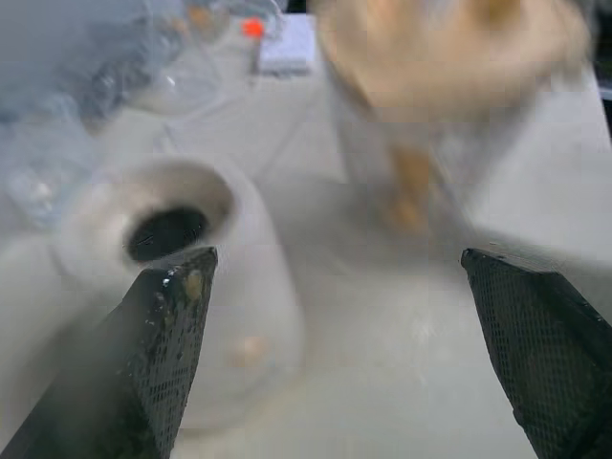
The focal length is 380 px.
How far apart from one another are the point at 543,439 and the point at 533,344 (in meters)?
0.017

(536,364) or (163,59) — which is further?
(163,59)

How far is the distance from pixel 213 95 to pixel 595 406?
58.9cm

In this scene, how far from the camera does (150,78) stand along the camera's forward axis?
0.551 meters

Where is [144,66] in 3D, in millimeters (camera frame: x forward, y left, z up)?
(552, 239, 247)

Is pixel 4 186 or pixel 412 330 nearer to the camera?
pixel 412 330

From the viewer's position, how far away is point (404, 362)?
28.8 cm

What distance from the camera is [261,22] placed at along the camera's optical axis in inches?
27.93

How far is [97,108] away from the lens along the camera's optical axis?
522mm

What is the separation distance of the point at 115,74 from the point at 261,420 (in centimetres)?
53.2

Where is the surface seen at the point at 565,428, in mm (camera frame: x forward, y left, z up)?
(62, -44, -33)

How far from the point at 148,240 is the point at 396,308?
0.205 meters

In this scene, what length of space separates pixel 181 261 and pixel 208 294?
0.018 metres

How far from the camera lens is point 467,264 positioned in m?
0.099

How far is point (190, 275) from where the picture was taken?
0.079 metres

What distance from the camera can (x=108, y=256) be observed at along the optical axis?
0.646 ft

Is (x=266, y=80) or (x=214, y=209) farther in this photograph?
(x=266, y=80)

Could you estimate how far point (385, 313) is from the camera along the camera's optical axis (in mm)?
318

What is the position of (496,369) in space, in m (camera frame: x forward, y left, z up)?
(0.084, -0.043, -0.031)

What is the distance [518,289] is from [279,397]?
0.240 meters

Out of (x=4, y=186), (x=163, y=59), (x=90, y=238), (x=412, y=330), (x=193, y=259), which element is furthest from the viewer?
(x=163, y=59)

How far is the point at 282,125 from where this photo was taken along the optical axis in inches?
20.30

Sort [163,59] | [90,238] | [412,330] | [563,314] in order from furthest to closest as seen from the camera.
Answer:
[163,59], [412,330], [90,238], [563,314]
